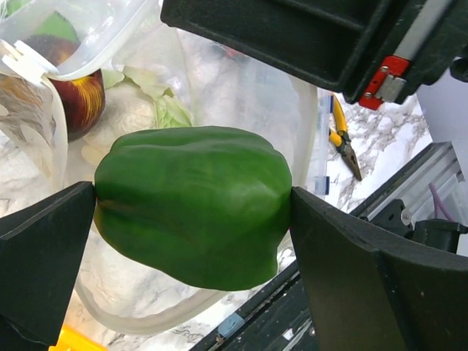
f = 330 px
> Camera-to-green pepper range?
0.125 m.
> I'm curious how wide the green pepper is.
0.084 m.
